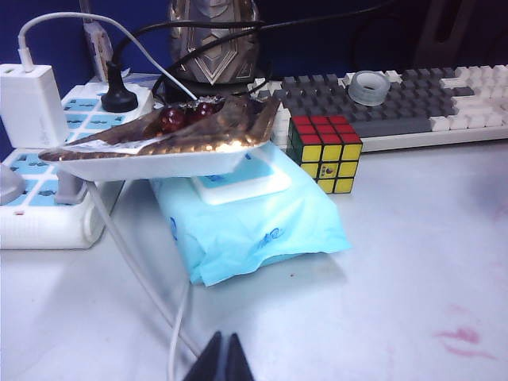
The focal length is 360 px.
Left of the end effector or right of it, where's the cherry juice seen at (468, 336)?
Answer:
Right.
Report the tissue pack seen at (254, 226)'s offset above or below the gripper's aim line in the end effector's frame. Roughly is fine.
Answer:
Down by 6 centimetres.
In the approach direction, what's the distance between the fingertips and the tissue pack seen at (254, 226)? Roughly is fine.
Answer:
14 centimetres.
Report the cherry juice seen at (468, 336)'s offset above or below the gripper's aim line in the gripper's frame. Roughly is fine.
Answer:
Down by 12 centimetres.
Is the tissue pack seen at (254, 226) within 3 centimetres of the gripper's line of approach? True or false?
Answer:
False.
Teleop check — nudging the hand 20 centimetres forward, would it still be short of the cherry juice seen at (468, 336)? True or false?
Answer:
False.
